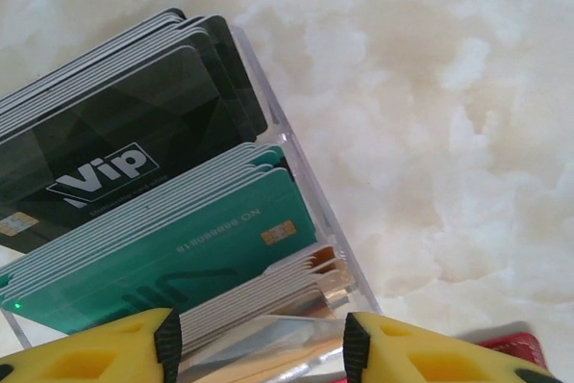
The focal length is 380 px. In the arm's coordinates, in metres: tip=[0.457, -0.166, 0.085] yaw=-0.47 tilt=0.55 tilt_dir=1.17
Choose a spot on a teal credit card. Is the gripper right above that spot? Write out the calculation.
Teal credit card: at (194, 252)
Spot straight below the gripper: (265, 311)
Error right in the picture ~ -0.019 m
Error up in the picture ~ 0.017 m
Picture right, in the arm's axes = (cos(yaw), sin(yaw)) = (cos(-0.47), sin(-0.47)) = (0.892, -0.453)
Picture up, in the arm's axes = (-sin(yaw), cos(yaw)) = (0.453, 0.892)
Move = error right * picture right + error up * picture up = -0.019 * (0.892, -0.453) + 0.017 * (0.453, 0.892) = (-0.009, 0.024) m
New position = tip + move = (0.457, -0.166) + (-0.009, 0.024) = (0.448, -0.142) m
Distance to move = sqrt((-0.009)**2 + 0.024**2) = 0.026 m
Lined up (within 0.02 m)? 0.026 >= 0.02, so no
